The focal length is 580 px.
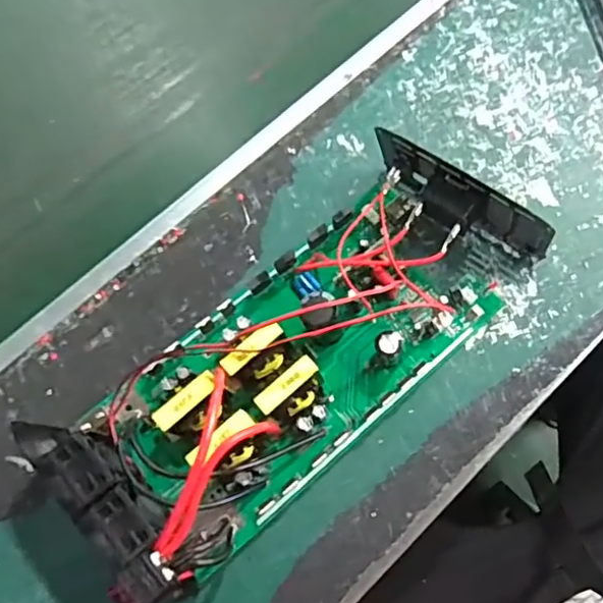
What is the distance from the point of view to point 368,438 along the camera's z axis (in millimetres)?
378

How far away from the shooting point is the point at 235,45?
89.6cm

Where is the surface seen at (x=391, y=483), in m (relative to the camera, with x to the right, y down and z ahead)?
(0.060, 0.117, 0.366)

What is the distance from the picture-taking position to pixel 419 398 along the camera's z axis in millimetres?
379

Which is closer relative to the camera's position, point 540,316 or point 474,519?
point 540,316

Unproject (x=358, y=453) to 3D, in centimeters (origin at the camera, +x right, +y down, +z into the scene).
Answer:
(3.9, 10.0, 37.6)

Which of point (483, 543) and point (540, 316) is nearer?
point (540, 316)

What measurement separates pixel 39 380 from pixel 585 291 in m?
0.376

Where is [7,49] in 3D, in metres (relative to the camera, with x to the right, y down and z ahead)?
(-0.324, -0.288, 0.768)

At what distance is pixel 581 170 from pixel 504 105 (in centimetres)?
7.8

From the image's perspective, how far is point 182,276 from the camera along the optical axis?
436mm

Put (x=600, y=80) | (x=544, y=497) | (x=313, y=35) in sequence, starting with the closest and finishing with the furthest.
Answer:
1. (x=600, y=80)
2. (x=544, y=497)
3. (x=313, y=35)

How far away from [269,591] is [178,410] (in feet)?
0.411

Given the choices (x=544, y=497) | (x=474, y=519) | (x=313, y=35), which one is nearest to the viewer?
(x=544, y=497)

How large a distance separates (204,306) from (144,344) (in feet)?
0.154

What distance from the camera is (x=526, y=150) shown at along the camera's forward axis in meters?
0.416

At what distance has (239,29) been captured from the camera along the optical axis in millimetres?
889

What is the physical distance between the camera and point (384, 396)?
0.368 meters

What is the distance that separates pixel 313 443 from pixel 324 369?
4.8cm

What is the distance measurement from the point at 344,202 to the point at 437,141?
85 mm

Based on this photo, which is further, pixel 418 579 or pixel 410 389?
pixel 418 579

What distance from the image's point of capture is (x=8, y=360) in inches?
17.46

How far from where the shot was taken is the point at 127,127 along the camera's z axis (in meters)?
0.871
